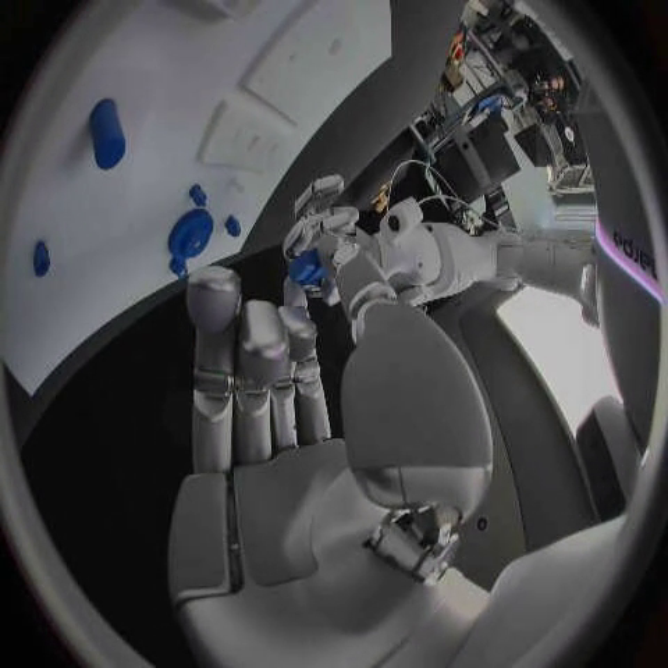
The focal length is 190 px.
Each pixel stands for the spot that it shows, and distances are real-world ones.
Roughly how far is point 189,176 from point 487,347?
228.3 centimetres

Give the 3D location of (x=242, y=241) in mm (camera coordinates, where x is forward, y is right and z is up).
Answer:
(328, -170, 145)

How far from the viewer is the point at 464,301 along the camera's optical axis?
2.194 m

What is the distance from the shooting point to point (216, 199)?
181 mm

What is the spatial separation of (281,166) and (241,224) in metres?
0.104

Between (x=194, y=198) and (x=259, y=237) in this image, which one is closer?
(x=194, y=198)

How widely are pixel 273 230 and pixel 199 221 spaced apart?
272 millimetres

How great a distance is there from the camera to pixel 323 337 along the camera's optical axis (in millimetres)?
1128

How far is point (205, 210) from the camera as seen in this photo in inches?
6.77

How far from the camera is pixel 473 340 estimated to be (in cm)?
174.7

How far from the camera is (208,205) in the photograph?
0.576 feet

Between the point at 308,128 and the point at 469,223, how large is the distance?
6.807 feet

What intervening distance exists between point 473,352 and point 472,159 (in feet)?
5.181

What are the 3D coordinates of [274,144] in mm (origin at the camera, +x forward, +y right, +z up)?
(180, -67, 187)

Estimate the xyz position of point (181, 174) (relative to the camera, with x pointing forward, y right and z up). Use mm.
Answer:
(112, -132, 113)

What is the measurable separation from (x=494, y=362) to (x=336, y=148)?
6.503 feet

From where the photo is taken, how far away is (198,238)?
179 mm

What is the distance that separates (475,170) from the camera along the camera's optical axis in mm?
678

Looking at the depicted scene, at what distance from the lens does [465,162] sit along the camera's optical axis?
2.287ft
